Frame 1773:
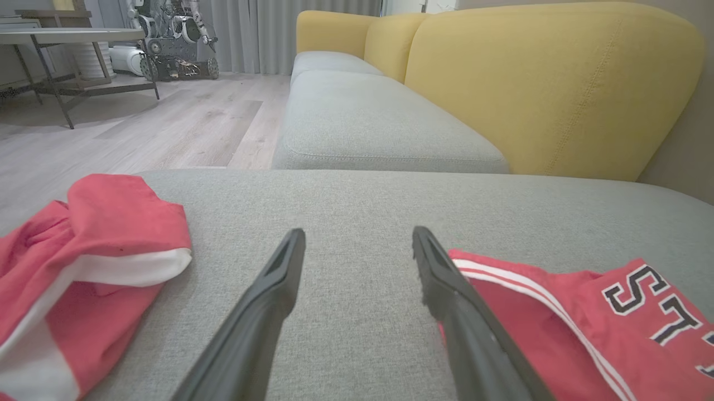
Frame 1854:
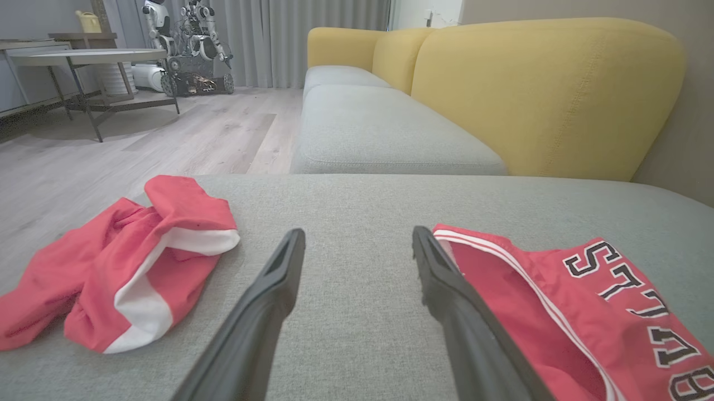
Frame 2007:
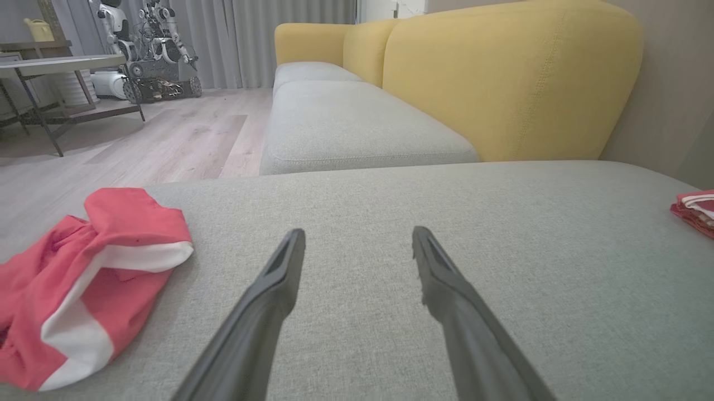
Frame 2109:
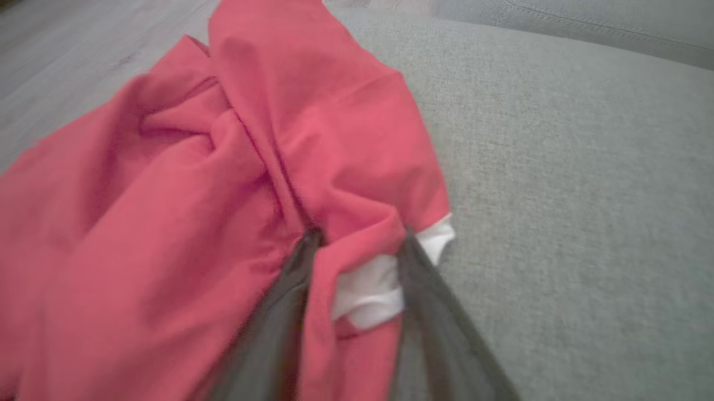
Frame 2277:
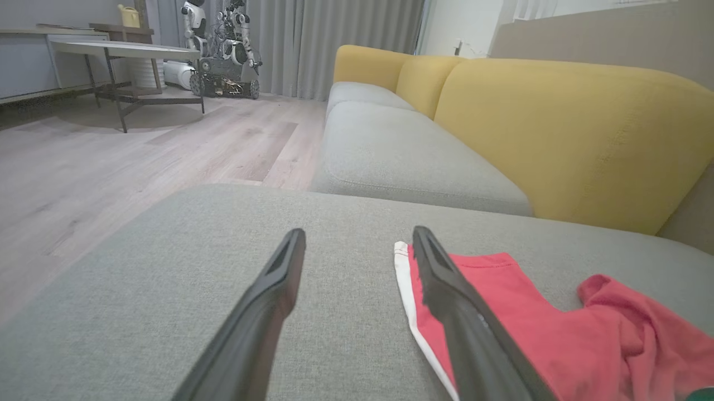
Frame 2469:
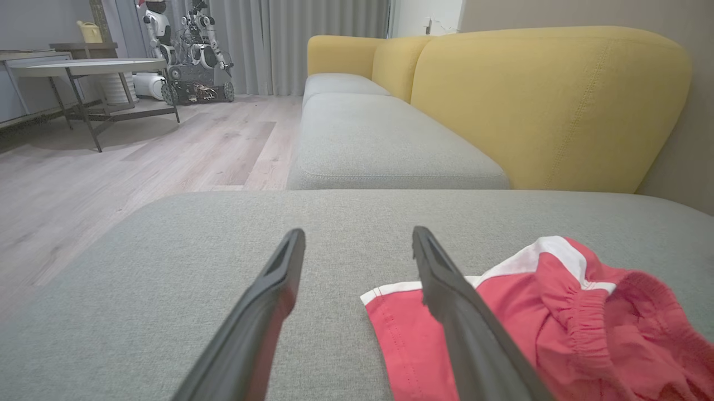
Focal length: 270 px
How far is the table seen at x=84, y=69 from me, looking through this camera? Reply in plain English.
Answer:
It's roughly 137.3 centimetres from the lens.
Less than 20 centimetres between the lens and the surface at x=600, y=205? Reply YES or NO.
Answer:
NO
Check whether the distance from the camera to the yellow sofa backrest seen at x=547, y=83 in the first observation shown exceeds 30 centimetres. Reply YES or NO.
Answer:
YES
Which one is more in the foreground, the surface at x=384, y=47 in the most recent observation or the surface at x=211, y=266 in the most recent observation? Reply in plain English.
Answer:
Looks like the surface at x=211, y=266 in the most recent observation.
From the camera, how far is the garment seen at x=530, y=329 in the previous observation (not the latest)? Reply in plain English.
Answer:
It's roughly 22.5 centimetres from the lens.
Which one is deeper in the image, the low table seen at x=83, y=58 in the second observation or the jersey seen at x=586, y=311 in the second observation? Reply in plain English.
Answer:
That would be the low table.
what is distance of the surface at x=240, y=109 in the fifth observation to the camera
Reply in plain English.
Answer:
Around 248.5 centimetres.
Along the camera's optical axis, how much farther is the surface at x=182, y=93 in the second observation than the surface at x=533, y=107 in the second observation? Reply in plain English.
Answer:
My estimate is 201.5 centimetres.
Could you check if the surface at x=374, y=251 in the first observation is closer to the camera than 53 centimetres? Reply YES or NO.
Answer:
YES
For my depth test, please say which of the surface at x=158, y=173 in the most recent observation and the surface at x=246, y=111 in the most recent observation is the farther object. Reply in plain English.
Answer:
I think the surface at x=246, y=111 in the most recent observation.
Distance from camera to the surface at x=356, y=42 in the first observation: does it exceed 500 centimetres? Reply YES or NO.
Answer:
NO
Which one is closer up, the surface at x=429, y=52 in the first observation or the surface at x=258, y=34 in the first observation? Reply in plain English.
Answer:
The surface at x=429, y=52 in the first observation is nearer the lens.
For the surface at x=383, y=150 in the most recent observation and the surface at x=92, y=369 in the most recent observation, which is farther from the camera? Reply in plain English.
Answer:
That's the surface at x=383, y=150 in the most recent observation.
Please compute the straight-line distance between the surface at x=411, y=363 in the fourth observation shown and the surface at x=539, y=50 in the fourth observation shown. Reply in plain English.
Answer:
19.7 centimetres or so.
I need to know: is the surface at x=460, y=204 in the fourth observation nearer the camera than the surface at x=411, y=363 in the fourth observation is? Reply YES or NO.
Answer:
NO
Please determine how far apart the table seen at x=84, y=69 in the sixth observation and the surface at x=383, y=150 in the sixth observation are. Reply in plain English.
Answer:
I get 178.7 centimetres.
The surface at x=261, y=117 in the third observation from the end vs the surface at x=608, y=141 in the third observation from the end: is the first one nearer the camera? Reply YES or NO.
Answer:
YES
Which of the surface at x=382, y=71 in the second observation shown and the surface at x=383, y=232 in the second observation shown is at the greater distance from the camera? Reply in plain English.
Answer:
My answer is the surface at x=382, y=71 in the second observation shown.
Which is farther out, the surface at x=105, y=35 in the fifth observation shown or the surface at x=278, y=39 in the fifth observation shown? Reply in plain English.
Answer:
The surface at x=278, y=39 in the fifth observation shown lies farther out.
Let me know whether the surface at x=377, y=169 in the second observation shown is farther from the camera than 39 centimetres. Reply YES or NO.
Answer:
YES
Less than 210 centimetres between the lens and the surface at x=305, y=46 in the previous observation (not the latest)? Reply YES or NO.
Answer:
NO
